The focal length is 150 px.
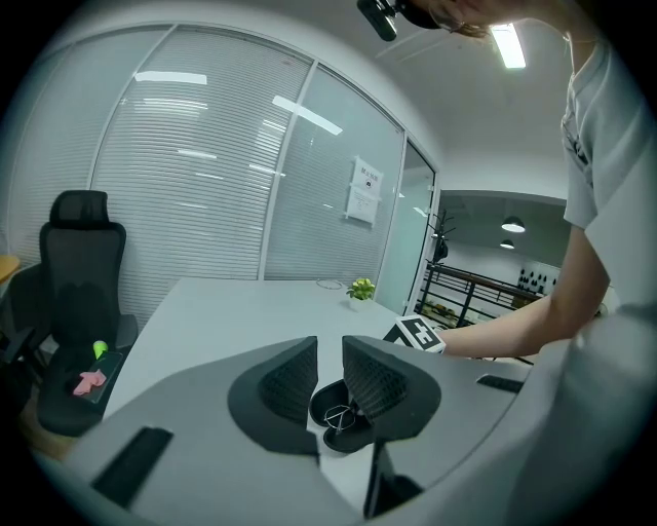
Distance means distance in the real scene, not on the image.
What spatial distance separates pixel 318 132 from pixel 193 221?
0.889m

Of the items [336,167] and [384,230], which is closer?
[336,167]

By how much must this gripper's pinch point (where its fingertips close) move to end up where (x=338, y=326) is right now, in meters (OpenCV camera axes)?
(0.027, 0.181, 0.434)

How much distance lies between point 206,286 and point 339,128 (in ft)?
4.068

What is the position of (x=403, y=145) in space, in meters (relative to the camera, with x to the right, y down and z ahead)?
(0.739, -1.154, 1.219)

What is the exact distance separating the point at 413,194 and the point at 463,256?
2.538 m

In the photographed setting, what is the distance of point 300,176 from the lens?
0.836 metres

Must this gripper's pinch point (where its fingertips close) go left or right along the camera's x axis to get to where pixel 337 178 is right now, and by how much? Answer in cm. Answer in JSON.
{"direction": "right", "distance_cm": 5.0}

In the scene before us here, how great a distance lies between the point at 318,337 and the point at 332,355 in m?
0.086

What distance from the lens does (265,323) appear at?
47.2 centimetres

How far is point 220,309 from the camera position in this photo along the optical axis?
0.468 meters

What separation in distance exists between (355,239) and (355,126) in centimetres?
87.4

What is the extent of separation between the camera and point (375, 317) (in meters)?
0.657

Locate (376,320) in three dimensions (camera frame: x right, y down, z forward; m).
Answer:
(0.208, 0.251, 0.637)

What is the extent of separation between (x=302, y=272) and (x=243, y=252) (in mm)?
382

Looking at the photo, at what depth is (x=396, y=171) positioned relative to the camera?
125.2cm

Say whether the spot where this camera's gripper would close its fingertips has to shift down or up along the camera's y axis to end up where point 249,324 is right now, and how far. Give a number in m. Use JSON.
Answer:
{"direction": "down", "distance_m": 0.143}

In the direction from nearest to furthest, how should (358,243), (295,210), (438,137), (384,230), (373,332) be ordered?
(373,332) → (295,210) → (358,243) → (384,230) → (438,137)

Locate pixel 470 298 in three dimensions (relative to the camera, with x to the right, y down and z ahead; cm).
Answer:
(178.9, 45.3, 152.2)

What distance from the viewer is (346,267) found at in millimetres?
1193

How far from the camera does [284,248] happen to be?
0.897m

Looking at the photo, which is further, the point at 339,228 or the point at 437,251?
the point at 437,251

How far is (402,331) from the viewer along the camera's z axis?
18.3cm

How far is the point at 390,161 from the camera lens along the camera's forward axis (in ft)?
3.897

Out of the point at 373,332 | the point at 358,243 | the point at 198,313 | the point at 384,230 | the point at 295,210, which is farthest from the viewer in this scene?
the point at 384,230

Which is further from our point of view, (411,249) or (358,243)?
(411,249)

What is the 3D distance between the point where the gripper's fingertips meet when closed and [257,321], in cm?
45.7
